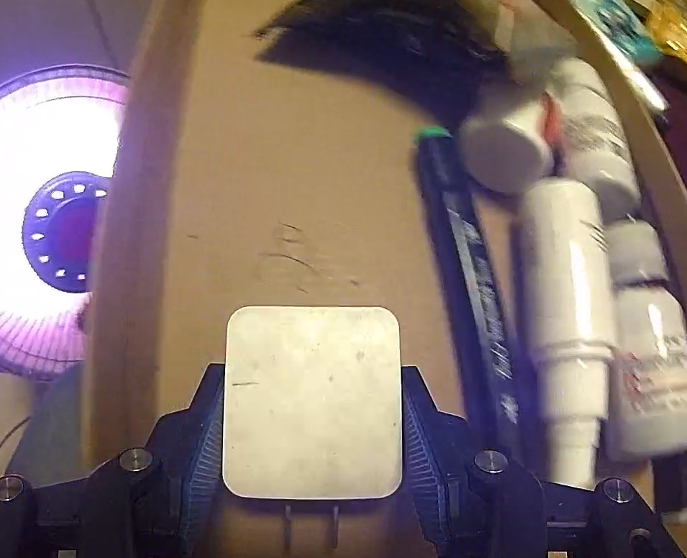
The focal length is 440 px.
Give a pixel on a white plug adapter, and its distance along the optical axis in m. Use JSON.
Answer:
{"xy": [311, 403], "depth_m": 0.101}

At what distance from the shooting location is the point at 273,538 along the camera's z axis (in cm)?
11.1

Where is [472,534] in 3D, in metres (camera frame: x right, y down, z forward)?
(0.023, 0.045, 0.067)

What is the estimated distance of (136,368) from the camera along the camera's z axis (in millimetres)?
116

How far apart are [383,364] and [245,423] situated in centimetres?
3.6

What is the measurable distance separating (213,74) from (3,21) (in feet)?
2.38

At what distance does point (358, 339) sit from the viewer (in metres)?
0.11

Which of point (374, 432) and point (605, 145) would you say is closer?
point (374, 432)

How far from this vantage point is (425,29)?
0.504 ft

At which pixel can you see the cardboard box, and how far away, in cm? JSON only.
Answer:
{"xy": [171, 205], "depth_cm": 15.0}

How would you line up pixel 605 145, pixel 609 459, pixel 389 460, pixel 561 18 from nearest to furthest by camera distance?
pixel 389 460 < pixel 609 459 < pixel 605 145 < pixel 561 18

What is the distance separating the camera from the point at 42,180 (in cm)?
45.8

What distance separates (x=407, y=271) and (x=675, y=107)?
0.802 feet

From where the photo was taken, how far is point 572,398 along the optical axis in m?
0.11

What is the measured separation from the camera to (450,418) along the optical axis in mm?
94

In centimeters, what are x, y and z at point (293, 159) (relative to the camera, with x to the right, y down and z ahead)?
(-1.8, -4.5, 16.2)

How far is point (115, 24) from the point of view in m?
0.78

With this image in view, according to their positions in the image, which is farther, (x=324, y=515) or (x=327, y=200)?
(x=327, y=200)
